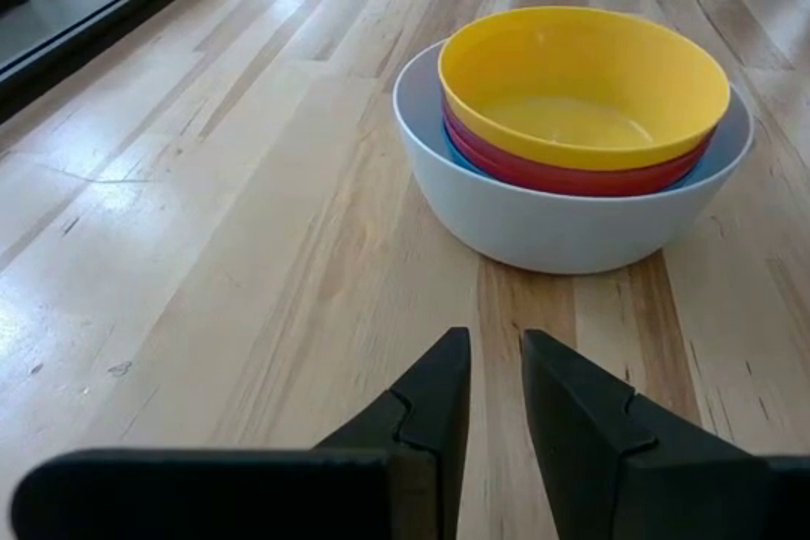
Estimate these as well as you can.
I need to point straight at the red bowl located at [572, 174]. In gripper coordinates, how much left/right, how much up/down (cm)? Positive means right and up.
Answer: (3, 3)
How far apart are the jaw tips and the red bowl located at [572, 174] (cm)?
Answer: 9
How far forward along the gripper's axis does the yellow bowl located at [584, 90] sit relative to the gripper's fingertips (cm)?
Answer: 18
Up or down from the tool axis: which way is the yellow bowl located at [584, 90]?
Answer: up
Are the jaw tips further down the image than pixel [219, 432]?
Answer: no
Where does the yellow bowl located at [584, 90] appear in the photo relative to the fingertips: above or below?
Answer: above
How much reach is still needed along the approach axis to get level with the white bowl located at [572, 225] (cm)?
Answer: 8
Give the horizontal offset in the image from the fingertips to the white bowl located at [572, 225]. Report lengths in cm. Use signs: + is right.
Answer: 3
